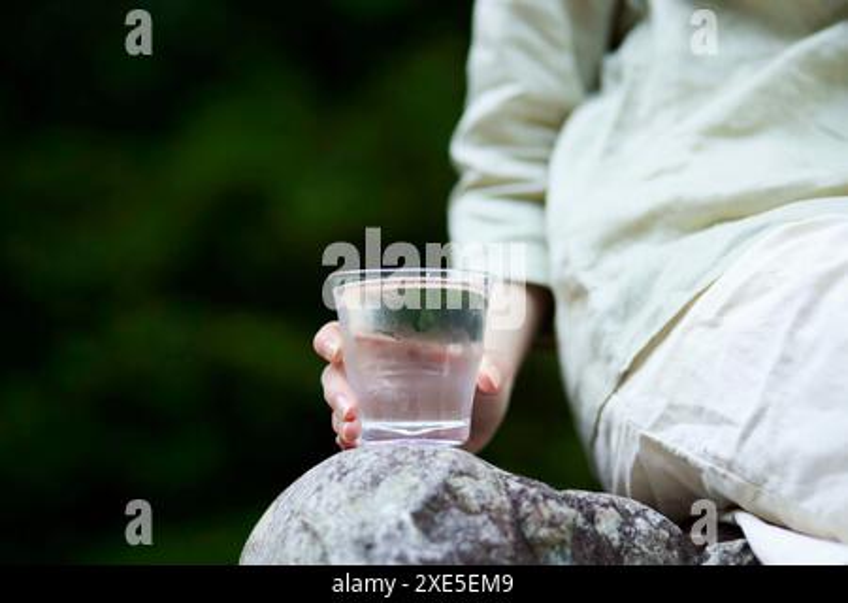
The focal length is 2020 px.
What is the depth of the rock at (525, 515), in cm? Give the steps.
Edge pixels: (243, 547), (749, 547)
Physical size: about 23.8 cm
Size in the image = 749 - 243 = 506 px
Depth = focal length * physical size / size in the image = 2020 * 23.8 / 506 = 95.0 cm
